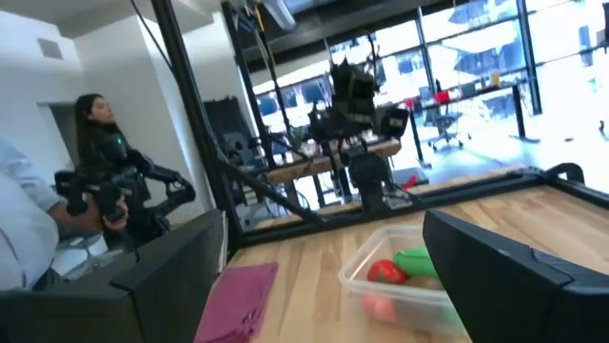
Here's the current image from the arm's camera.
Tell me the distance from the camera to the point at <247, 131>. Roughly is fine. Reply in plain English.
I'd say 12 feet.
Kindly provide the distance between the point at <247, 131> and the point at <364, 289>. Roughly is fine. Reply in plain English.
I get 11 feet.
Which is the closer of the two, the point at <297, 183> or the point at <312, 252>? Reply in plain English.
It looks like the point at <312, 252> is nearer.
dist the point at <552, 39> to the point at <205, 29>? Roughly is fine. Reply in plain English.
I get 15 feet.
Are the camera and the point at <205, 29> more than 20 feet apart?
No.
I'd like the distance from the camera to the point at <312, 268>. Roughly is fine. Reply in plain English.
2 feet or so.
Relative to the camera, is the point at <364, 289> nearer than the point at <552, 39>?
Yes.
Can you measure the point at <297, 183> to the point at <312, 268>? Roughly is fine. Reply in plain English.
Somewhere around 4 feet.
